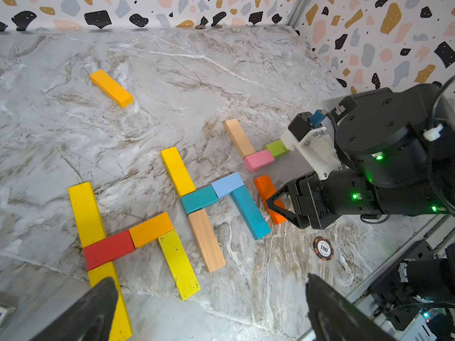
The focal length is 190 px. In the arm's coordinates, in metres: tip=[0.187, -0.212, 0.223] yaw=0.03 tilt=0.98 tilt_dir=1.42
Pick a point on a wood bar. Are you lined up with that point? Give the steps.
Wood bar: pixel (239, 138)
Going straight down, the gripper lands at: (173, 287)
Gap right in the picture ≈ 0.114 m
Gap up in the picture ≈ 0.259 m
Picture right, in the arm's axes = (cos(yaw), sin(yaw)) = (cos(0.03), sin(0.03)) = (1.000, 0.030)
Picture up, in the arm's axes = (-sin(yaw), cos(yaw)) = (-0.030, 1.000)
Move = gap right · picture right + gap up · picture up = 0.114 · (1.000, 0.030) + 0.259 · (-0.030, 1.000) = (0.106, 0.262) m
New position = tip + move = (0.187, -0.212) + (0.106, 0.262) = (0.293, 0.050) m
Length of the move = √(0.106² + 0.262²) = 0.283 m
Lined up (within 0.02 m)? 0.283 ≥ 0.02, so no
